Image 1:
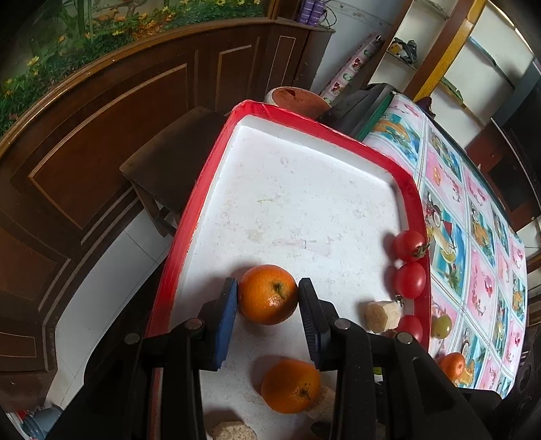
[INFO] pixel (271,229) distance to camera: 0.152 metres.
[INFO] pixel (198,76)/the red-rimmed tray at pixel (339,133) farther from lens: Pixel (198,76).
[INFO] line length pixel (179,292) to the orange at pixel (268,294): 0.055 metres.
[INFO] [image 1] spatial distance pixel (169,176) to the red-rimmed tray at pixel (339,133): 0.453 metres.
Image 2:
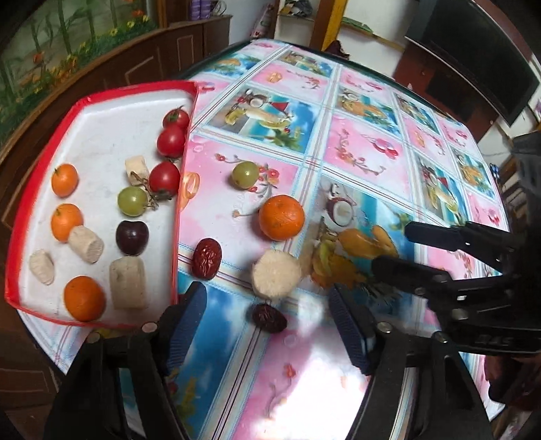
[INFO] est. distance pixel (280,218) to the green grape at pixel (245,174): 0.055 metres.
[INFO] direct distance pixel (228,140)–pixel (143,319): 0.195 metres.
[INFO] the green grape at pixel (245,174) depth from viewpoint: 0.181 metres.
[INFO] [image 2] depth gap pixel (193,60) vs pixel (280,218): 0.862 metres.
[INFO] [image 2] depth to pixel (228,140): 0.224 metres.
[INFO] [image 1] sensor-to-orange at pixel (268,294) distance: 0.105 metres.
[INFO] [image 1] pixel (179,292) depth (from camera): 0.114 metres.
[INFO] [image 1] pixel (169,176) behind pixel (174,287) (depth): 0.392 metres.
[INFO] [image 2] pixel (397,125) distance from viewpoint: 0.314 metres.
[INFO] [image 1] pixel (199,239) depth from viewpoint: 0.135 metres.
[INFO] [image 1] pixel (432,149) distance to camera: 0.319 metres.
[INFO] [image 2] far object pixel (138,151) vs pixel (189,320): Pixel (138,151).
